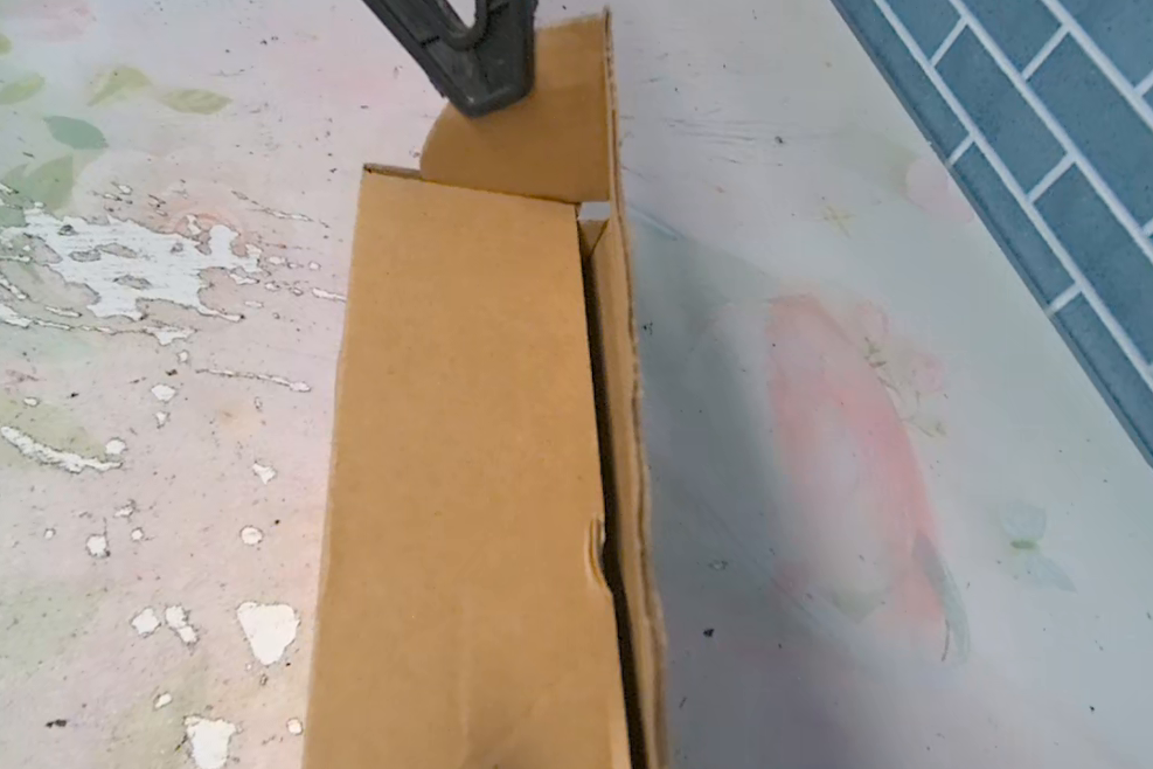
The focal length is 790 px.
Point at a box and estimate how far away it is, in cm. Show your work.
Location: (486, 657)
Opposite edges: (324, 536), (646, 526)
Apparent size = √((646 - 324)² + (536 - 526)²) = 322 px
Actual size ≈ 5.3 cm
Depth = focal length × actual size / apparent size = 790 × 5.3 / 322 = 13.0 cm
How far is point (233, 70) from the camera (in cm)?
39.2
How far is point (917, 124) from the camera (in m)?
0.592
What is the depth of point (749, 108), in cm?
50.4
